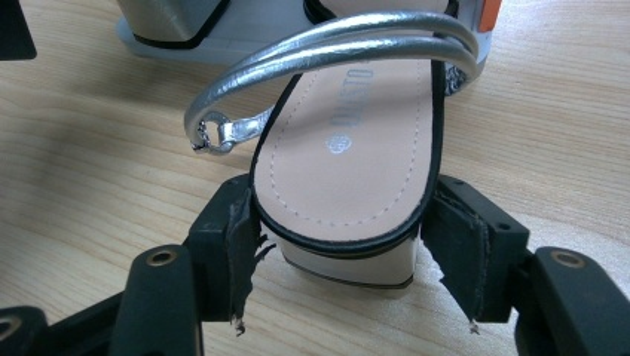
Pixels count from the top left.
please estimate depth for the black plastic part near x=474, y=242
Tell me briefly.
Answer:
I'd say 3.2 in.
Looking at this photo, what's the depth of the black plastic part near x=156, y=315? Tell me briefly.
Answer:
It's roughly 2.3 in from the lens.
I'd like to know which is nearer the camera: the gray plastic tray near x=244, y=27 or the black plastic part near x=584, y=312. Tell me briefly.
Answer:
Looks like the black plastic part.
